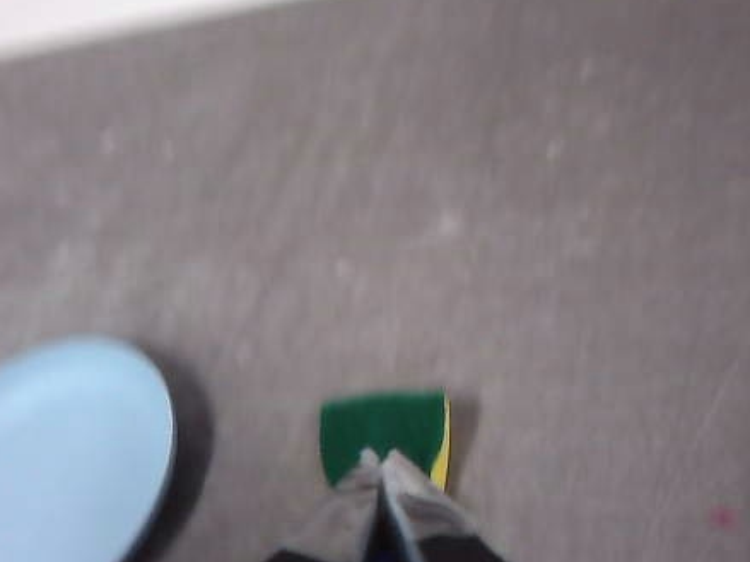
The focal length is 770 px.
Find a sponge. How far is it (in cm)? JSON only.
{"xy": [383, 431], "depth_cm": 38.3}
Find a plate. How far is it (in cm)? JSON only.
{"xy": [17, 491], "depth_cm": 47.8}
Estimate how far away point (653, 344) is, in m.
0.40
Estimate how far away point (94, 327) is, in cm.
55.5
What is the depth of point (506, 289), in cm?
45.4
